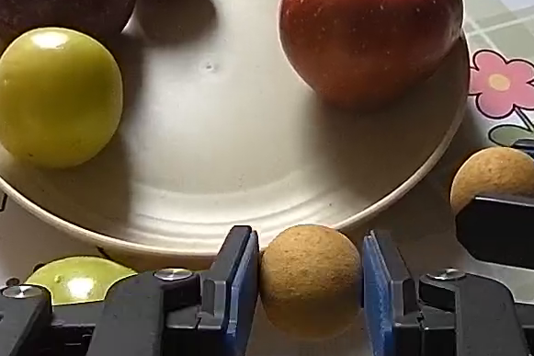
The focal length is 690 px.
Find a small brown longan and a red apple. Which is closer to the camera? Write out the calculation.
Small brown longan: at (309, 281), depth ≈ 14.5 cm
Red apple: at (369, 19), depth ≈ 22.1 cm
Depths: 14.5 < 22.1
Answer: small brown longan
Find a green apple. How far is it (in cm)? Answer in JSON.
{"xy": [77, 280], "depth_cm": 16.5}
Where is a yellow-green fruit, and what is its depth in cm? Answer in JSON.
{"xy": [56, 97], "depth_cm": 20.8}
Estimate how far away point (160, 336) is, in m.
0.088
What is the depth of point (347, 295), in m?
0.146
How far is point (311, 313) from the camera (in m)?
0.145
